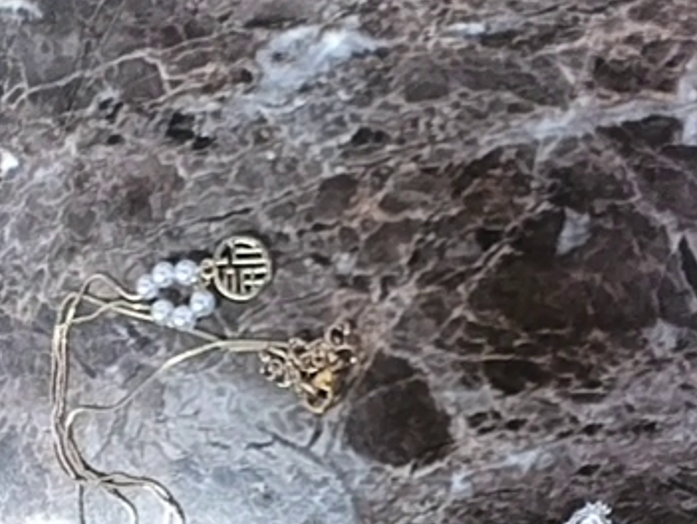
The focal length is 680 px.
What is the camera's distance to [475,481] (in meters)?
0.096

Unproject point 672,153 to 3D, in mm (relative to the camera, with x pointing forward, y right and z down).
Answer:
(88, 45, -16)

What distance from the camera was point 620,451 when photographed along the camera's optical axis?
0.092 m

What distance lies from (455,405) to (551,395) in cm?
1.4

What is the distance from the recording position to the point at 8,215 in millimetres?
109

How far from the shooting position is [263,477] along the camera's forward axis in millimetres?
103

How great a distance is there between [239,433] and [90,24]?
71 millimetres

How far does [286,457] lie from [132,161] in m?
0.052

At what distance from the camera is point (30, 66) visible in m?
0.107

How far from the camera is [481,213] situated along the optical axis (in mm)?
94

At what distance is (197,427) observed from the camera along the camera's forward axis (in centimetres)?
10.4

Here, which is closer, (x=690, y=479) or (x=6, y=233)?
(x=690, y=479)

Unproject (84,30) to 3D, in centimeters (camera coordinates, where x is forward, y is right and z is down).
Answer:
(10.5, -4.5, -3.9)

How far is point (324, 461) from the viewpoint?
0.100m

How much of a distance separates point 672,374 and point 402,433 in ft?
0.134
